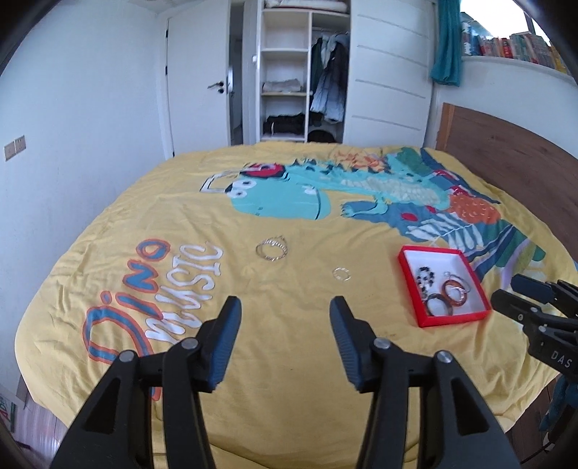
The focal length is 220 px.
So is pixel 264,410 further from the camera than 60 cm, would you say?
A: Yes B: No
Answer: B
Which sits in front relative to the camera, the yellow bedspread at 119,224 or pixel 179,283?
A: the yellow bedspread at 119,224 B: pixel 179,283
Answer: B
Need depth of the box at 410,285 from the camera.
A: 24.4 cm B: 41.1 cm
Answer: B
